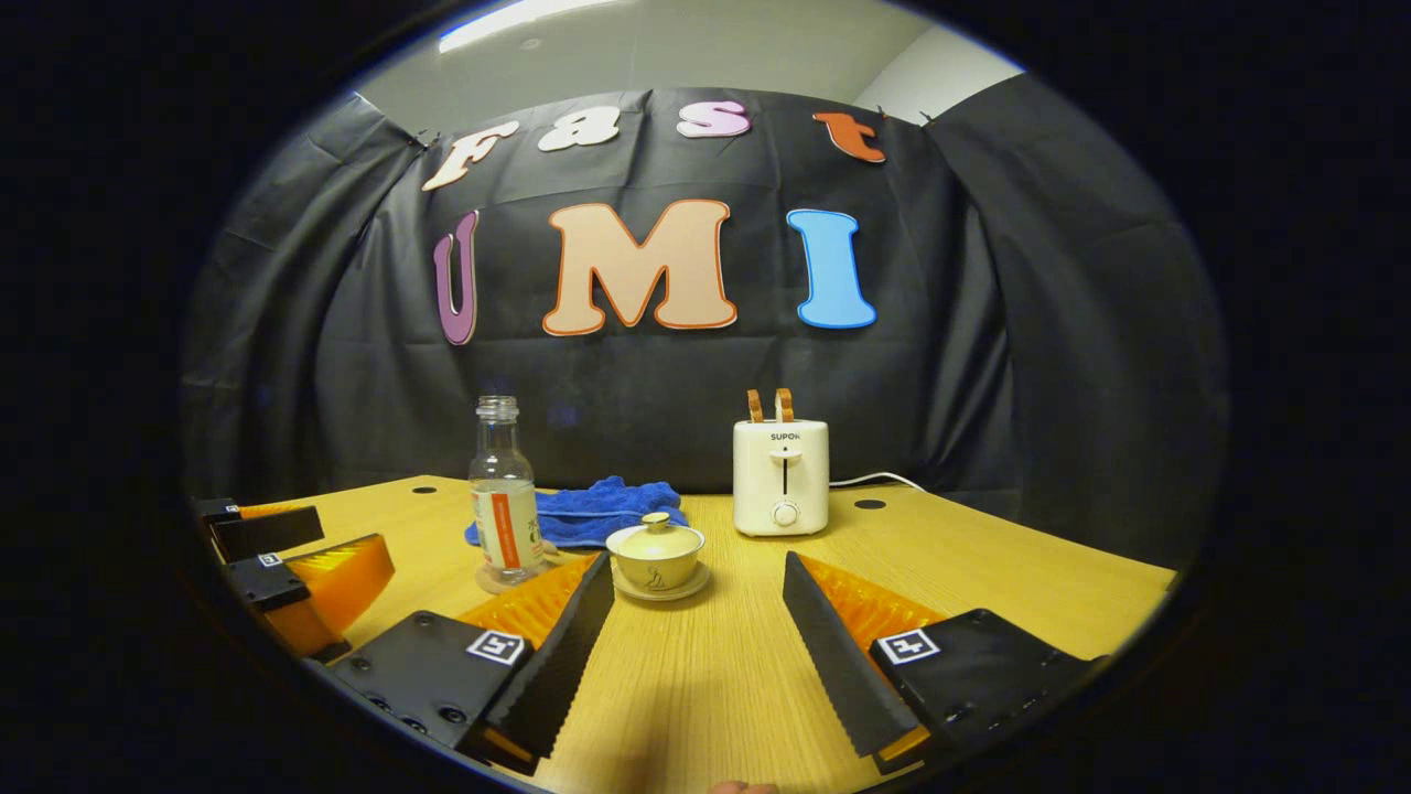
Q: 8.6 cm wide hole, the white toaster seen at (781, 448) pass or not
Answer yes or no.
A: no
Q: Give me the depth of the blue cloth seen at (580, 514).
A: approx. 42.4 cm
Q: Is it the bottle seen at (502, 475) or the white toaster seen at (781, 448) that's closer to the camera?
A: the bottle
